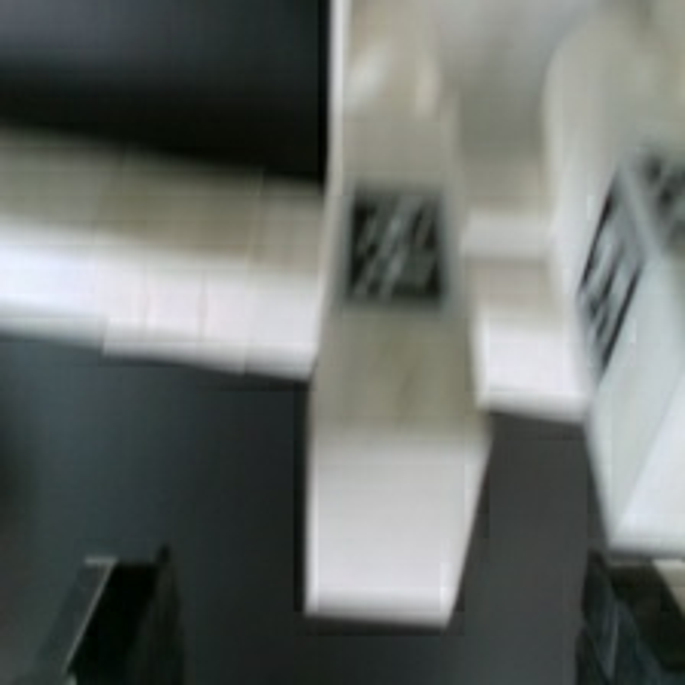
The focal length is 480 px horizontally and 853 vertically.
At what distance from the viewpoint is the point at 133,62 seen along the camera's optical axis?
168mm

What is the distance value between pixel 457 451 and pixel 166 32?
13.5 cm

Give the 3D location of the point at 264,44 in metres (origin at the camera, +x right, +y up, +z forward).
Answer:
(-0.028, 0.056, 0.164)

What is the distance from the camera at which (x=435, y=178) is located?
10.9cm

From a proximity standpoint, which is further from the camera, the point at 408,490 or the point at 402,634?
the point at 402,634

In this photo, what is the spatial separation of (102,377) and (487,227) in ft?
0.58

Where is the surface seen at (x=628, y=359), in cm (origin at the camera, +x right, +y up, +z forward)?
(6.3, -0.3, 10.9)

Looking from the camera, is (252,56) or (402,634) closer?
(252,56)

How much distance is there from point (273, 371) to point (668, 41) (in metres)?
0.16

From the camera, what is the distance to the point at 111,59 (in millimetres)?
168

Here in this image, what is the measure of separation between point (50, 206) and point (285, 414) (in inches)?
4.28

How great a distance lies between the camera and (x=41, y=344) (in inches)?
8.70

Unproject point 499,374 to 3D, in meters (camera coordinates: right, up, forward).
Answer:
(0.054, -0.008, 0.172)

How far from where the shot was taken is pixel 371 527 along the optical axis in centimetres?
8.6

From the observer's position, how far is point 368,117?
0.12 meters

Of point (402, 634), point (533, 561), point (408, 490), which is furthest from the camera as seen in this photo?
point (402, 634)

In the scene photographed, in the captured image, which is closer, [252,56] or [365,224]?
[365,224]

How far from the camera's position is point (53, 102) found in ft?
0.57

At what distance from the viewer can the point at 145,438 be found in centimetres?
24.3

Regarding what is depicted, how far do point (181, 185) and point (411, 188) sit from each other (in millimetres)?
102

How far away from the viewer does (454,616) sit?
0.965 ft

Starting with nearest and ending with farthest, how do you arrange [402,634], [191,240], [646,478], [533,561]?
[646,478] → [191,240] → [533,561] → [402,634]

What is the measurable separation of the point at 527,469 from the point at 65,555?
26.1cm
